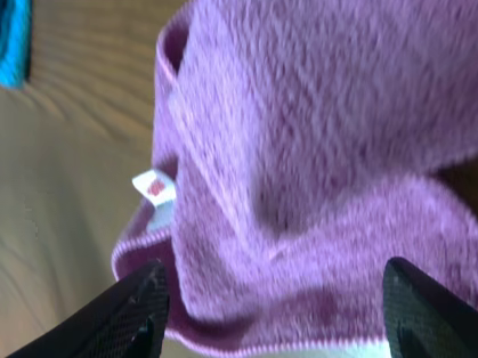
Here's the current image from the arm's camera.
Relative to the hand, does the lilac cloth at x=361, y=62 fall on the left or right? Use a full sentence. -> To center on the lilac cloth, the arm must translate right.
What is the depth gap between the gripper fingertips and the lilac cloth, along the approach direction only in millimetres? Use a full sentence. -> The lilac cloth lies ahead of the gripper tips, along the gripper axis, by 35 millimeters.
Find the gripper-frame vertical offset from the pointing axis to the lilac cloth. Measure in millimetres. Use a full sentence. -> From the hand camera's perspective, the lilac cloth is offset from the gripper centerline by 50 millimeters up.
